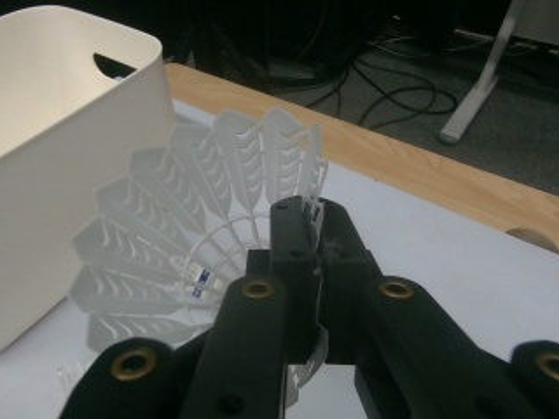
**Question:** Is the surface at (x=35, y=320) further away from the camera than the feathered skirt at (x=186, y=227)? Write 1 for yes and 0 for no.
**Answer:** 1

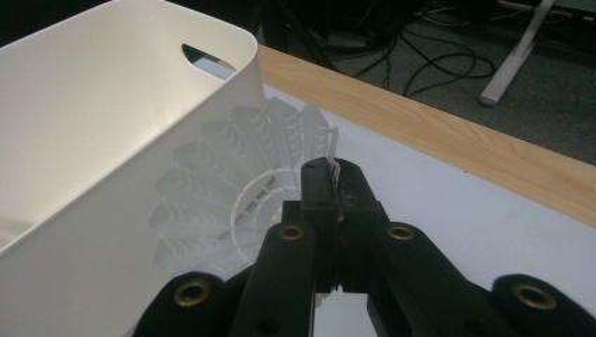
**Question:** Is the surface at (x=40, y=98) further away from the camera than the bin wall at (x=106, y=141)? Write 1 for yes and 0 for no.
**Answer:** 0

